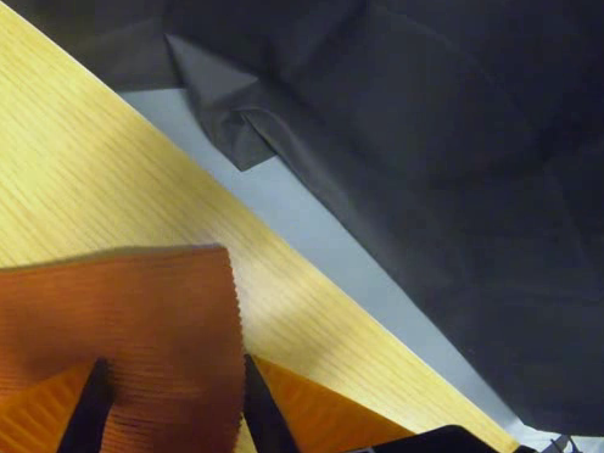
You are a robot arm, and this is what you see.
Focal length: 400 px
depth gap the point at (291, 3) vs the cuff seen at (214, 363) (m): 0.292
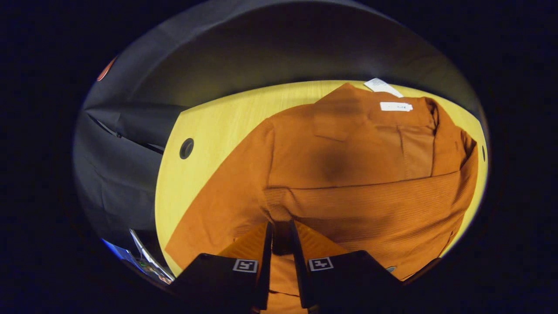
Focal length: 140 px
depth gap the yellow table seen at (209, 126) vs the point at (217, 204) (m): 0.079
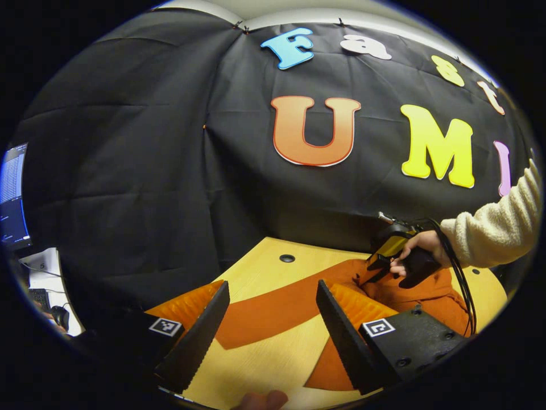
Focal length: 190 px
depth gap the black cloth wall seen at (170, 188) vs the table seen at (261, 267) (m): 0.096
